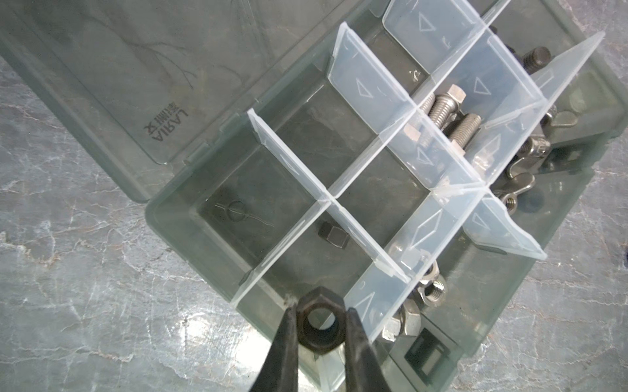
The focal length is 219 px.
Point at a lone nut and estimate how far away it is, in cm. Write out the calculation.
Pixel: (334, 236)
Edges: (321, 225), (347, 243)
Apparent size = √((347 - 321)² + (243 - 225)²) = 32 px
Physical size ≈ 2.2 cm
Depth = focal length · physical size / apparent size = 219 · 2.2 / 32 = 15.1 cm
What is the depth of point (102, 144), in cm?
15.4
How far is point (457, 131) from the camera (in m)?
0.18
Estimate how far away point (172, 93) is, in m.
0.16
